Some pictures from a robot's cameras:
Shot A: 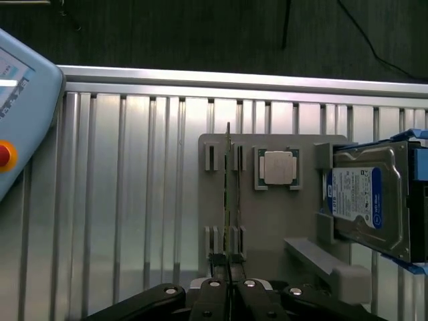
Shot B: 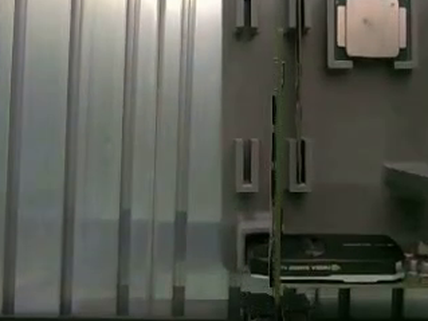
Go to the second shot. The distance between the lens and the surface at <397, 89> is 37 cm.
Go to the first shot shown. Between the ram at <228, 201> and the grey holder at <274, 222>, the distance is 7 cm.
